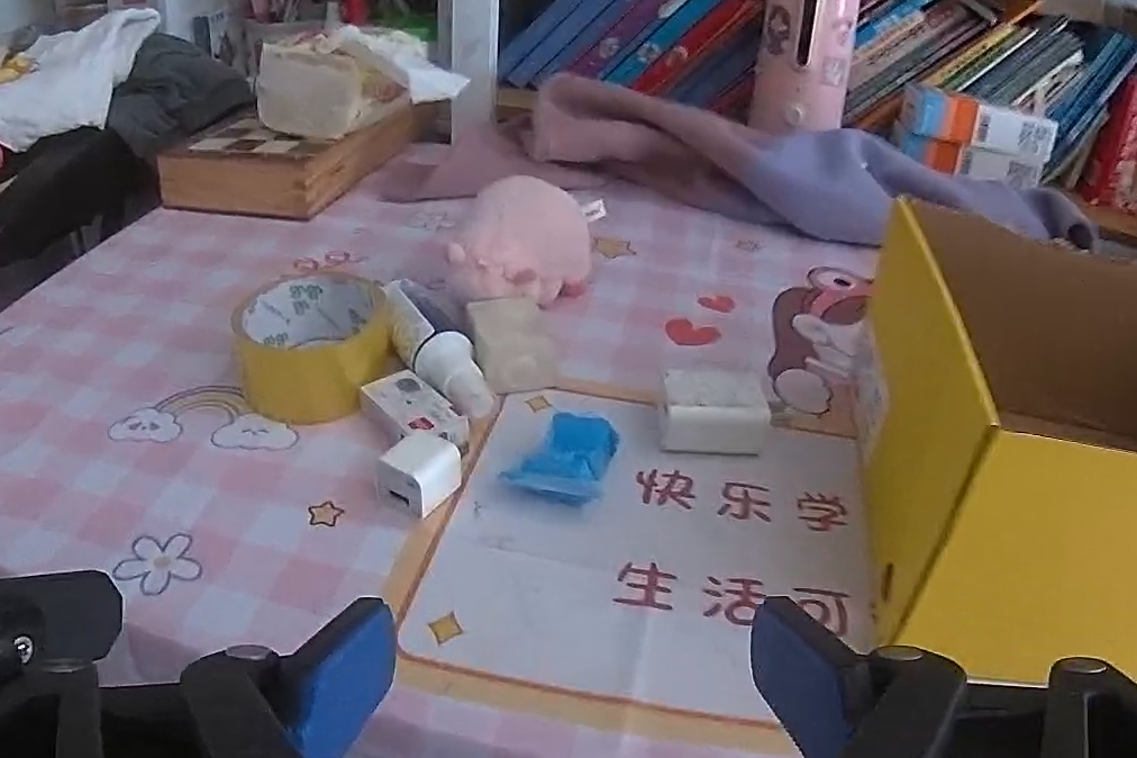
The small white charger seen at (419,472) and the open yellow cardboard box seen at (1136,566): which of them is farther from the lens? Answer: The small white charger lies farther out.
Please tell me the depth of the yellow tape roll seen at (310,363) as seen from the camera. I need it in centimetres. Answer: Maybe 39.8 cm.
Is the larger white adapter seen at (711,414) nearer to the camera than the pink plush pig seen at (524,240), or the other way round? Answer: The larger white adapter is in front.
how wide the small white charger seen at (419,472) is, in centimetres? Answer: Roughly 3.3 cm.
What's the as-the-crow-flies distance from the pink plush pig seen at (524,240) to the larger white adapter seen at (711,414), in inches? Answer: Around 6.1 in.
